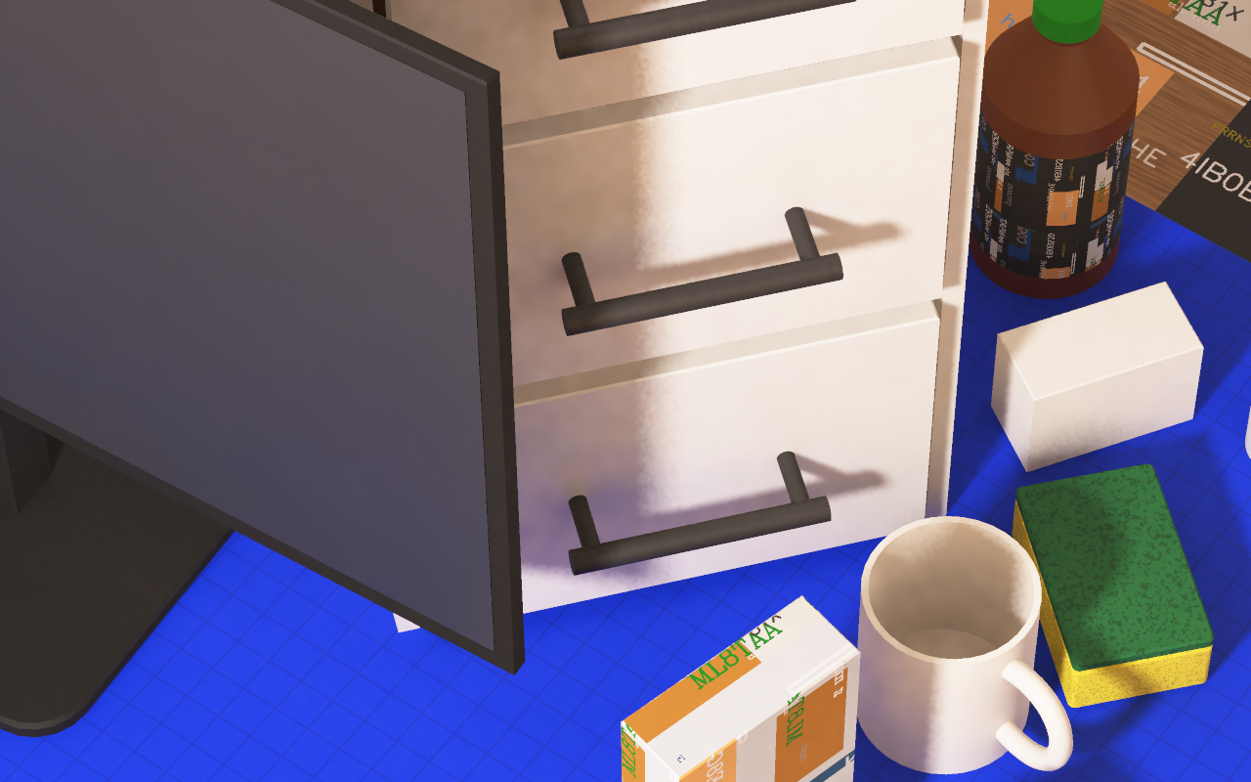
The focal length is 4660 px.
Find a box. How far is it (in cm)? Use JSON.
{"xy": [1096, 375], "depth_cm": 202.8}
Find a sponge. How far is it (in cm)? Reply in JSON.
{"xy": [1113, 586], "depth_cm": 198.5}
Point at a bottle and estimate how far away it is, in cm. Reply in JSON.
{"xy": [1053, 151], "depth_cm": 203.9}
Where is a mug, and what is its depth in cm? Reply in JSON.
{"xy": [954, 616], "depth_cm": 200.2}
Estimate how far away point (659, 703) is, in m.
1.788
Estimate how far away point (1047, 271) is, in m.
2.106
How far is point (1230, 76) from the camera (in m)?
3.160
